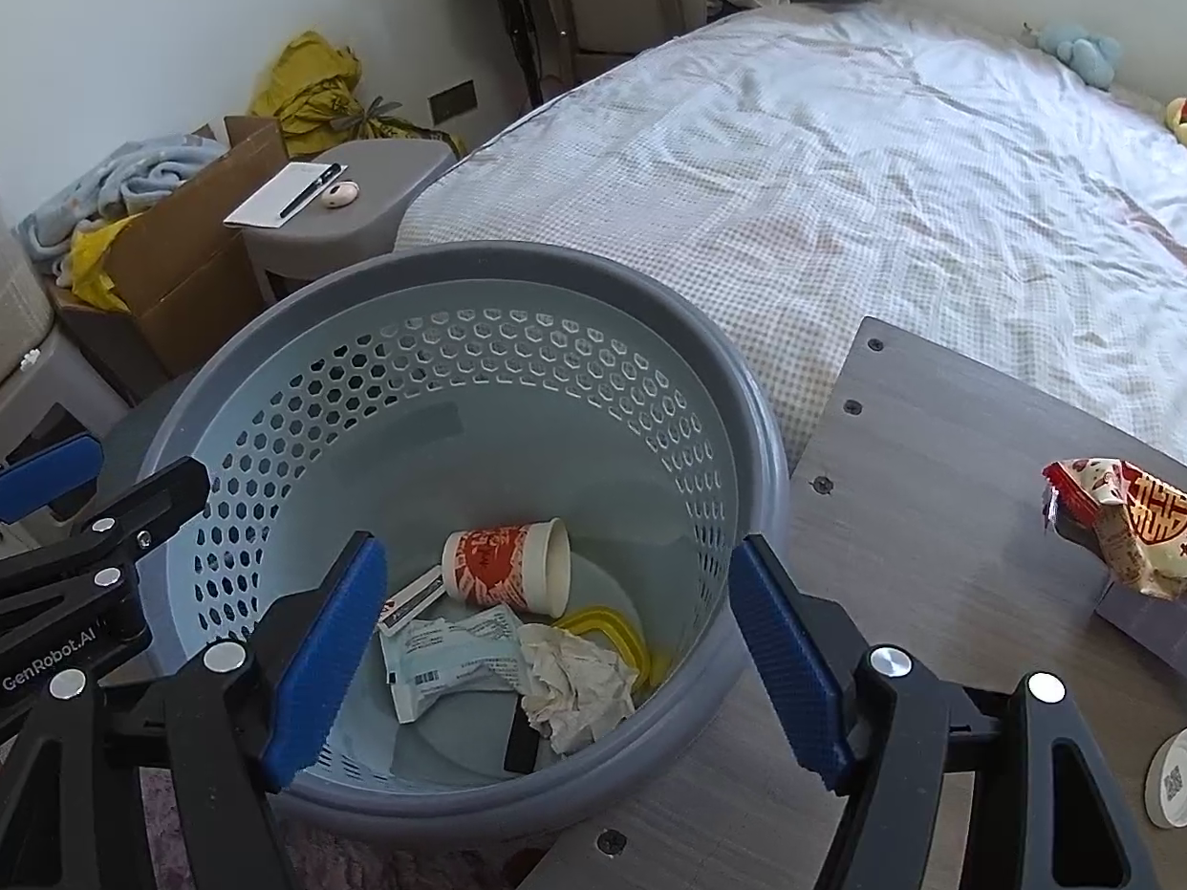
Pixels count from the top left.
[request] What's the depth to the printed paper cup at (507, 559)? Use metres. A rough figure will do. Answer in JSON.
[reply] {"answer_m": 0.38}
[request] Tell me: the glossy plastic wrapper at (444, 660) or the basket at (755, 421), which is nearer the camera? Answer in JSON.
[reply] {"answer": "basket"}
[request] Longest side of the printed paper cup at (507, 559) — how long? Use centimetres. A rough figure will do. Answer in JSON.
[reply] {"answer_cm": 9}
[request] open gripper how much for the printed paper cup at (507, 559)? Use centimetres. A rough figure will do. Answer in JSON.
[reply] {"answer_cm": 6}
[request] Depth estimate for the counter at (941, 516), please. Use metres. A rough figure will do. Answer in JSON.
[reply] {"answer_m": 0.18}
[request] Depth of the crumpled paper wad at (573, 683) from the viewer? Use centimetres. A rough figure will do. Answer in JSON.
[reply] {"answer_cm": 33}
